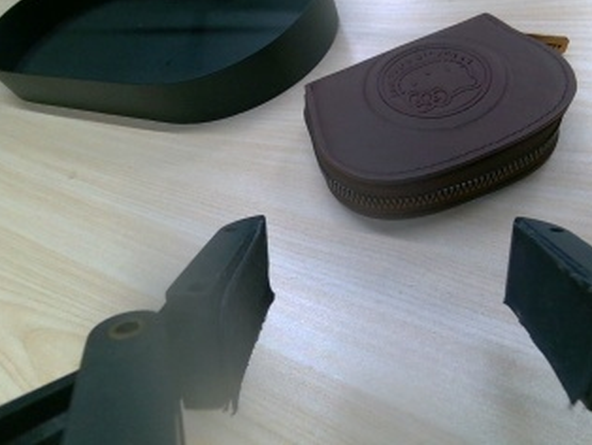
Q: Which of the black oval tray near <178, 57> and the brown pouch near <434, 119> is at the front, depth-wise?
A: brown pouch
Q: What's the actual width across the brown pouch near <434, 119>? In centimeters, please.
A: 10.8
